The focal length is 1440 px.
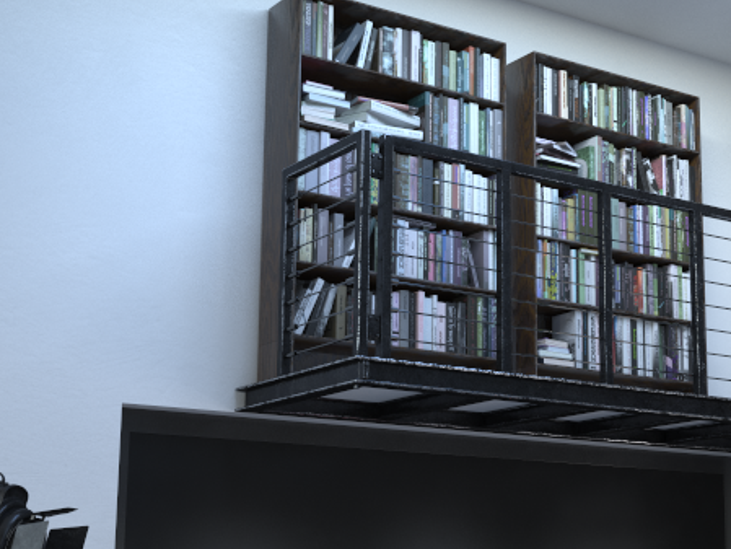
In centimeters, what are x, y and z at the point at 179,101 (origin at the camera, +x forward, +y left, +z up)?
(593, 74, 69)

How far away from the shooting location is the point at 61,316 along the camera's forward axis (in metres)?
5.51

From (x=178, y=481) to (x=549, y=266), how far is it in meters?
1.89

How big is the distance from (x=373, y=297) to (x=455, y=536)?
3.96 feet

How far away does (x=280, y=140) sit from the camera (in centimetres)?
596

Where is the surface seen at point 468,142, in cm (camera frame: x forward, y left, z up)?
(631, -45, 58)

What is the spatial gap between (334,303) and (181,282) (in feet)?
1.99

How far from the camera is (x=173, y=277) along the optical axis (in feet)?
18.9

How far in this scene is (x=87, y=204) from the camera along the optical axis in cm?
565

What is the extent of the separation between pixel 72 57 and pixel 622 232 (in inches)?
101

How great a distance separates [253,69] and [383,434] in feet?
5.39

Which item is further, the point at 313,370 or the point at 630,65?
the point at 630,65

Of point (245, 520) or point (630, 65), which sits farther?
point (630, 65)

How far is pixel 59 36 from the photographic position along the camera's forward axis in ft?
18.8

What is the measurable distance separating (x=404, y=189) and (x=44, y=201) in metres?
1.46

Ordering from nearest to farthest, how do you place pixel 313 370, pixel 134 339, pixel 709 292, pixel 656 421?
1. pixel 313 370
2. pixel 134 339
3. pixel 656 421
4. pixel 709 292

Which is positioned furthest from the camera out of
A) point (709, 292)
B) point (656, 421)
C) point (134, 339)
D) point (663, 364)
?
point (709, 292)

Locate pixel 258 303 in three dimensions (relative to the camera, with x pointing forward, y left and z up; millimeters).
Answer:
(5940, 431, -121)

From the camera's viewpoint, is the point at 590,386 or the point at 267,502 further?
the point at 267,502

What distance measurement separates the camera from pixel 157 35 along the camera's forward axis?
594 centimetres

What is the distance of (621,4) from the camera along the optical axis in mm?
6946

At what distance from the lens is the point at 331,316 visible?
5855 millimetres

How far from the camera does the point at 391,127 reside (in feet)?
20.0
